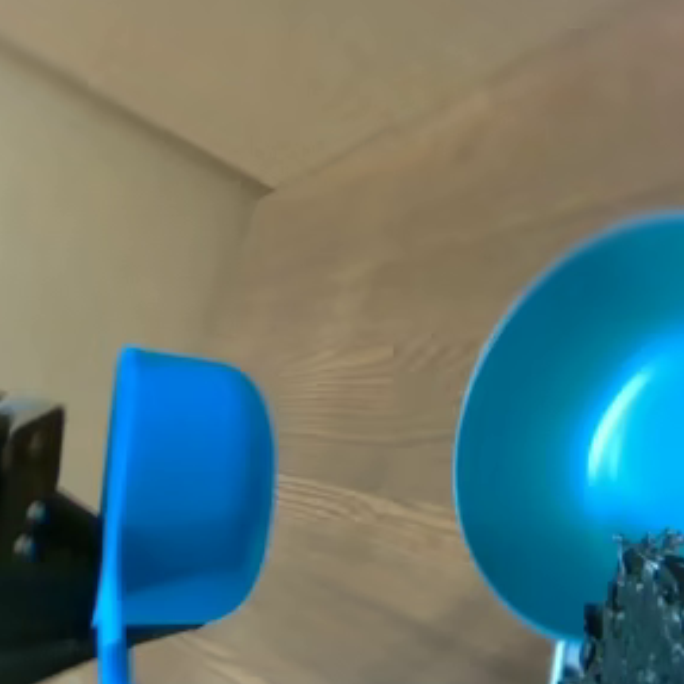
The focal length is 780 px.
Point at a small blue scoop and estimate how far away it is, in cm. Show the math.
Position in the image: (189, 480)
Edge pixels: (106, 539), (263, 554)
Apparent size = sqrt((263 - 106)^2 + (554 - 539)^2) = 158 px
Physical size: about 4.9 cm
Depth = focal length * physical size / apparent size = 780 * 4.9 / 158 = 24.2 cm
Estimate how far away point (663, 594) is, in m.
0.083
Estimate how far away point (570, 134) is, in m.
0.540
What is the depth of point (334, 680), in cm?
53.2
